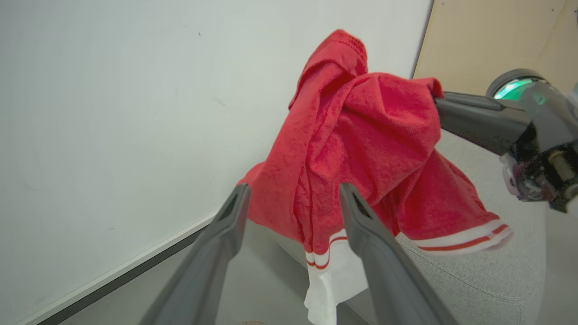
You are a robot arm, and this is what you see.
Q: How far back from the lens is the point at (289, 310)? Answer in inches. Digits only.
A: 23.5
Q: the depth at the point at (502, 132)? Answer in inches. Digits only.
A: 5.1
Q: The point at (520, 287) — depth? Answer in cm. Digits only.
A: 30.9
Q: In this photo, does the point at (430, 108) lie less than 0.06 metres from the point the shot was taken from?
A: No
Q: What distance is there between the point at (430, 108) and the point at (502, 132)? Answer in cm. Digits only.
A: 5.0
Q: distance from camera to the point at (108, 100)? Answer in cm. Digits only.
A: 44.0
